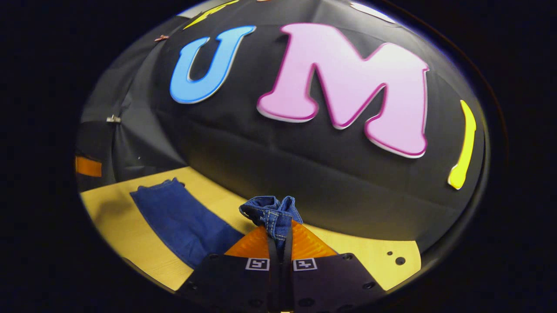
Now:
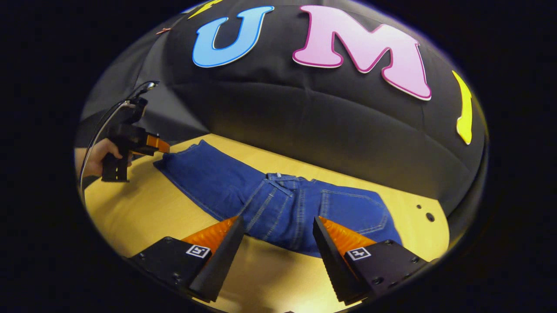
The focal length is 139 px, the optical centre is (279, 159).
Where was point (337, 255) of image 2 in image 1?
on the gripper
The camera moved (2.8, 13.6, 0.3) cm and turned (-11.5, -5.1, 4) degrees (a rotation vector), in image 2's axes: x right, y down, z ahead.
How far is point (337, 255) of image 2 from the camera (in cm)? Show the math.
In image 1: it moves with the camera, so can't triangulate
Estimated depth: about 6.9 cm
